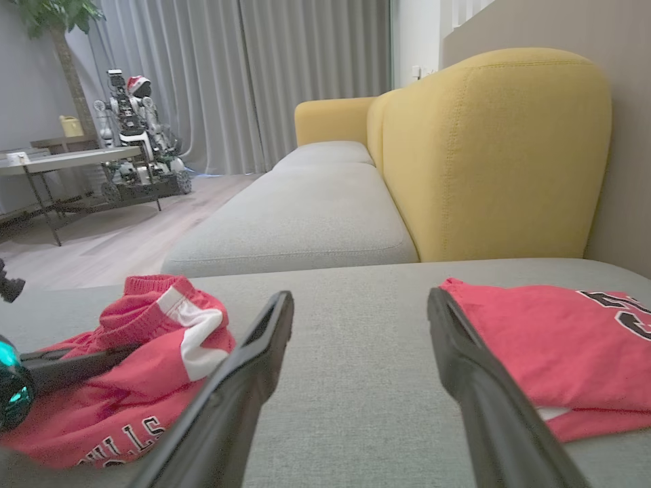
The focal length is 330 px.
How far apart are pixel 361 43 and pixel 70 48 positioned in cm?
272.2

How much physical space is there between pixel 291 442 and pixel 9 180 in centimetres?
292.7

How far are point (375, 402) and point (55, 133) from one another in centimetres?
384.5

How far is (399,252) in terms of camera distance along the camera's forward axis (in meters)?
0.707

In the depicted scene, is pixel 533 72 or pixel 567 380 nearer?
pixel 567 380

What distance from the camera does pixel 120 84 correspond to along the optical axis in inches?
107.68

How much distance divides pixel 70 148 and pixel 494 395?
3.469 metres

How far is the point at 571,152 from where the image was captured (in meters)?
0.540

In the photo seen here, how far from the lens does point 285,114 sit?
149.38 inches

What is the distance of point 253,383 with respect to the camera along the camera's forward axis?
0.250 feet

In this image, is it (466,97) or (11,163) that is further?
(11,163)

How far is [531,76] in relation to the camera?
0.522m

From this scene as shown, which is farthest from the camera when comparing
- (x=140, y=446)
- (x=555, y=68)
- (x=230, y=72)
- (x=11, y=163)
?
(x=230, y=72)

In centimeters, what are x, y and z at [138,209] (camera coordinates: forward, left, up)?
(274.1, 144.3, 25.9)

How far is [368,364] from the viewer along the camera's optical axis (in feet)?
0.959

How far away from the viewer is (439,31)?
167.8cm

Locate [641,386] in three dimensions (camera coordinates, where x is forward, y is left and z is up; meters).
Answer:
(0.214, -0.234, -0.105)

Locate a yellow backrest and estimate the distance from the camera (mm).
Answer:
(497, 150), 552 mm
